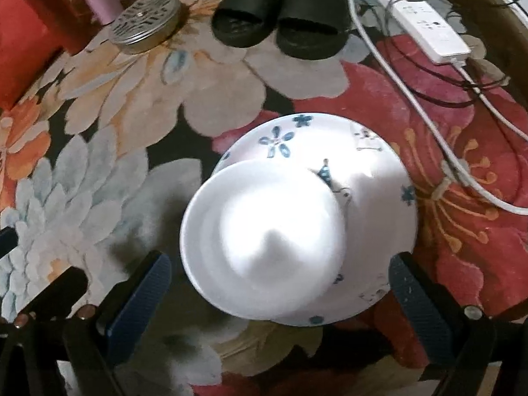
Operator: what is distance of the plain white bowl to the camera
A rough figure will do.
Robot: I'd estimate 7in.
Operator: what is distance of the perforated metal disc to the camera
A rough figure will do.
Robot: I'd estimate 14in.
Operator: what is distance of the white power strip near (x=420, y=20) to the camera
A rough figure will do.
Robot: I'd estimate 13in.
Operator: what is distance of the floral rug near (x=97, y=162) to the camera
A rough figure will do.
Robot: I'd estimate 12in.
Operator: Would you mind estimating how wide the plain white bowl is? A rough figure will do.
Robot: roughly 4in
